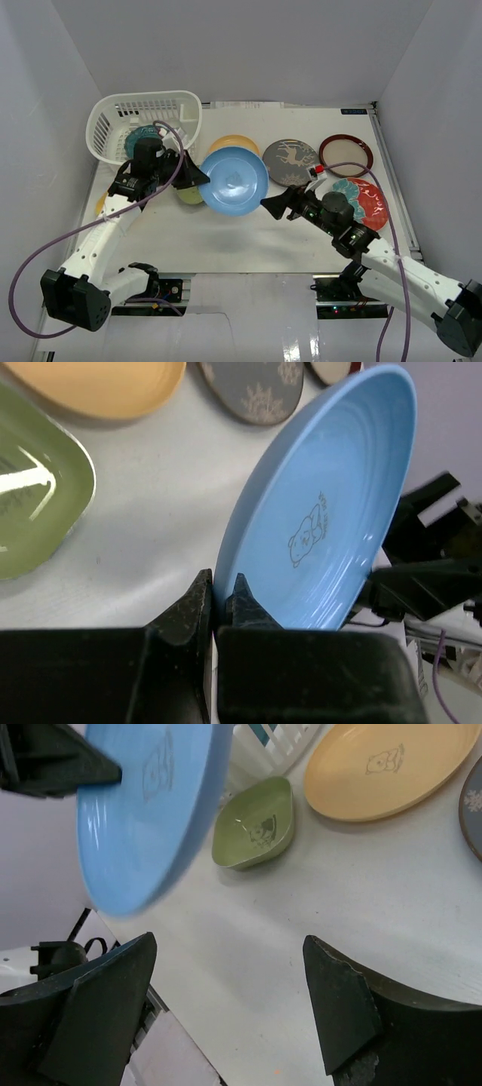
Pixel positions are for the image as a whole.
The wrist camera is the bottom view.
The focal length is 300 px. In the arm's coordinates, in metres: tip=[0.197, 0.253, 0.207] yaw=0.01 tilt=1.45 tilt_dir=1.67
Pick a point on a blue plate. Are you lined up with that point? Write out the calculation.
Blue plate: at (144, 807)
Spot straight below the gripper: (356, 1008)
Error right in the image ≈ -0.053 m
Error up in the image ≈ 0.106 m
Image right, in the arm's axes = (cos(yaw), sin(yaw)) = (cos(0.01), sin(0.01)) = (1.000, 0.010)
Image up, in the arm's axes = (-sin(yaw), cos(yaw)) = (-0.010, 1.000)
Move = error right × image right + error up × image up = -0.053 × (1.000, 0.010) + 0.106 × (-0.010, 1.000) = (-0.054, 0.105) m
Goal = tip + move = (0.197, 0.253) + (-0.054, 0.105) = (0.143, 0.358) m
Distance to move = √((-0.054)² + 0.105²) = 0.118 m
Lined up (within 0.02 m)? 0.118 ≥ 0.02, so no
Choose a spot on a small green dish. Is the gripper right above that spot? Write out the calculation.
Small green dish: at (252, 826)
Spot straight below the gripper: (356, 1008)
Error right in the image ≈ -0.106 m
Error up in the image ≈ 0.298 m
Image right, in the arm's axes = (cos(yaw), sin(yaw)) = (cos(0.01), sin(0.01)) = (1.000, 0.010)
Image up, in the arm's axes = (-sin(yaw), cos(yaw)) = (-0.010, 1.000)
Move = error right × image right + error up × image up = -0.106 × (1.000, 0.010) + 0.298 × (-0.010, 1.000) = (-0.109, 0.297) m
Goal = tip + move = (0.197, 0.253) + (-0.109, 0.297) = (0.088, 0.550) m
Distance to move = √((-0.109)² + 0.297²) = 0.316 m
Lined up (within 0.02 m)? 0.316 ≥ 0.02, so no
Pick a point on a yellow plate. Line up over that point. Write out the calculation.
Yellow plate: at (384, 769)
Spot straight below the gripper: (356, 1008)
Error right in the image ≈ 0.093 m
Error up in the image ≈ 0.273 m
Image right, in the arm's axes = (cos(yaw), sin(yaw)) = (cos(0.01), sin(0.01)) = (1.000, 0.010)
Image up, in the arm's axes = (-sin(yaw), cos(yaw)) = (-0.010, 1.000)
Move = error right × image right + error up × image up = 0.093 × (1.000, 0.010) + 0.273 × (-0.010, 1.000) = (0.090, 0.274) m
Goal = tip + move = (0.197, 0.253) + (0.090, 0.274) = (0.287, 0.527) m
Distance to move = √(0.090² + 0.274²) = 0.288 m
Lined up before the move (within 0.02 m)? 0.288 ≥ 0.02, so no
